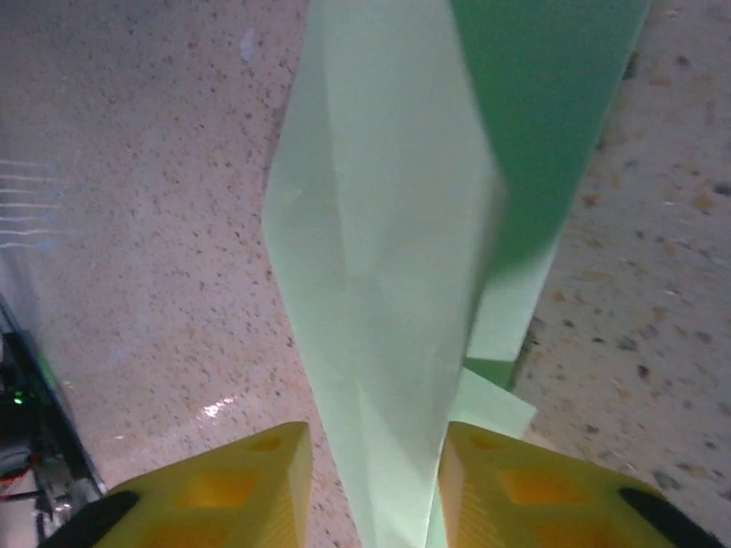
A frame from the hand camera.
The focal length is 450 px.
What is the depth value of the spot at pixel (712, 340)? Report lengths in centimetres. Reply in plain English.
The z-distance from the camera to the spot at pixel (712, 340) is 7.8 cm.

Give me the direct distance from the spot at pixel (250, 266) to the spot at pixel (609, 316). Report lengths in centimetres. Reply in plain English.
distance from the spot at pixel (250, 266) to the spot at pixel (609, 316) is roughly 12.0 cm

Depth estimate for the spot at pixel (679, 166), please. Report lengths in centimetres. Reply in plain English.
Along the camera's viewing axis, the spot at pixel (679, 166) is 7.9 cm out.

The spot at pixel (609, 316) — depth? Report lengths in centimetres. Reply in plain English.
In this image, the depth of the spot at pixel (609, 316) is roughly 8.8 cm.

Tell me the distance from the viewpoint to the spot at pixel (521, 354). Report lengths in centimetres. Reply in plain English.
The range from the camera to the spot at pixel (521, 354) is 10.1 cm.

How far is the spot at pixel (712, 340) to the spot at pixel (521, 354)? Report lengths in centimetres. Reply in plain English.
As the crow flies, the spot at pixel (712, 340) to the spot at pixel (521, 354) is 3.5 cm.

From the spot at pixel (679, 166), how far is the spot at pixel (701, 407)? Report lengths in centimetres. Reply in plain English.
The spot at pixel (679, 166) and the spot at pixel (701, 407) sit about 4.4 cm from each other.

